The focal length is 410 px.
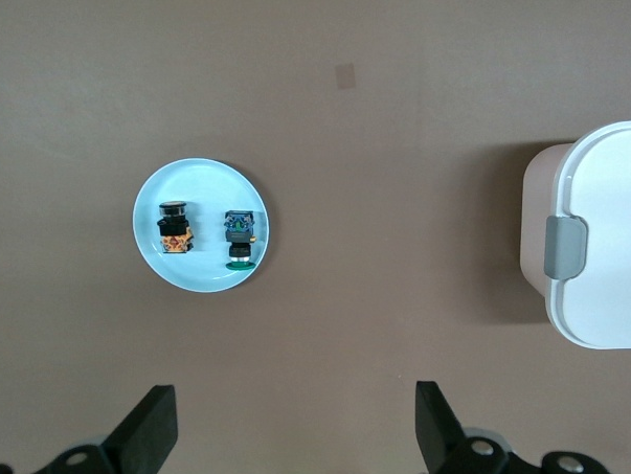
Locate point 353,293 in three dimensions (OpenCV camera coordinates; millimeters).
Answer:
(54, 81, 582)

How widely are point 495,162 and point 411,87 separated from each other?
0.489ft

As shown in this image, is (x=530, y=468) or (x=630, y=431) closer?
(x=530, y=468)

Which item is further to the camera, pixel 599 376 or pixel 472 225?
pixel 599 376

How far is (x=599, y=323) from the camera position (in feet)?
1.335

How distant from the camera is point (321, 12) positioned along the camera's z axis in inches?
19.75

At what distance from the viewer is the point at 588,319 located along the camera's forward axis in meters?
0.406

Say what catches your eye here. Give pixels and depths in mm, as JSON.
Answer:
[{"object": "orange switch", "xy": [174, 233], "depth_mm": 541}, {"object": "blue-and-green component", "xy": [239, 237], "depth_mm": 540}, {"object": "white box", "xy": [614, 235], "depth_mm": 385}, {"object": "light blue plate", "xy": [200, 183], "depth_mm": 555}]

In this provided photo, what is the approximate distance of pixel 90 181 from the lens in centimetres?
56.4

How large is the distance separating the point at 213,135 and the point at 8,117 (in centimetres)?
27.8

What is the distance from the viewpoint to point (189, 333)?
0.608 meters

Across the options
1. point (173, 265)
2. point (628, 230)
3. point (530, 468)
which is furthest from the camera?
point (173, 265)

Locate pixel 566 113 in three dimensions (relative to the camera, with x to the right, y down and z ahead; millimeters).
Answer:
(324, -160, 513)

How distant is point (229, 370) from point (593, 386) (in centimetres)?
55.1

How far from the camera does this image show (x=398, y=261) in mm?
568

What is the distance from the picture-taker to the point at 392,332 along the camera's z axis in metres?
0.592

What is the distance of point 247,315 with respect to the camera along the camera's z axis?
1.958 ft

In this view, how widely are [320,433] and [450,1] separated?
0.637 metres
